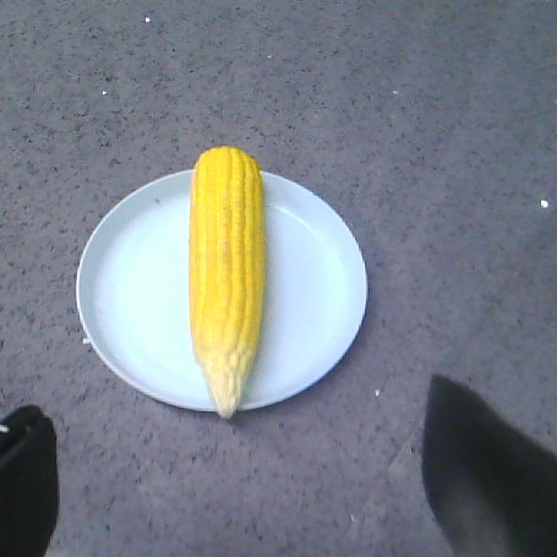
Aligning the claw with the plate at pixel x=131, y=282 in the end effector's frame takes 7.2 cm left and 7.1 cm down.
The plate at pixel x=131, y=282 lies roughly 29.3 cm from the fingertips.
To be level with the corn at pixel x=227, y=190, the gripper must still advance 27.6 cm.
